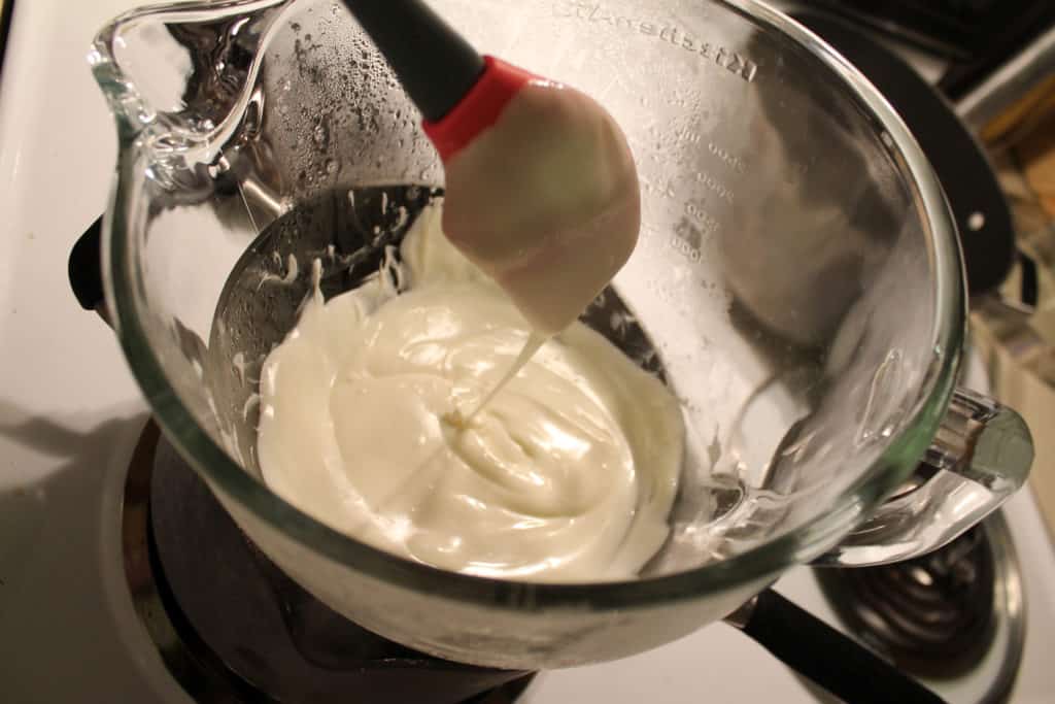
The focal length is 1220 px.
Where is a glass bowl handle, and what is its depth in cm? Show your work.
Pixel: (947, 485)
Opposite edges: (830, 566), (1020, 415)
Size in the image = √((1020 − 830)² + (566 − 415)²) = 243 px
Physical size ≈ 6.4 cm
Depth = focal length × physical size / size in the image = 1220 × 6.4 / 243 = 32.1 cm
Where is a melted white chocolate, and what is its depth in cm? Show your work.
Pixel: (489, 470)
Opposite edges: (268, 359), (670, 501)
Size in the image = √((670 − 268)² + (501 − 359)²) = 426 px
Physical size ≈ 13.7 cm
Depth = focal length × physical size / size in the image = 1220 × 13.7 / 426 = 39.2 cm
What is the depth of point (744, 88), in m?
0.388
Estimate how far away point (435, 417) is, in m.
0.392
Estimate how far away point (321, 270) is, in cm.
40.5
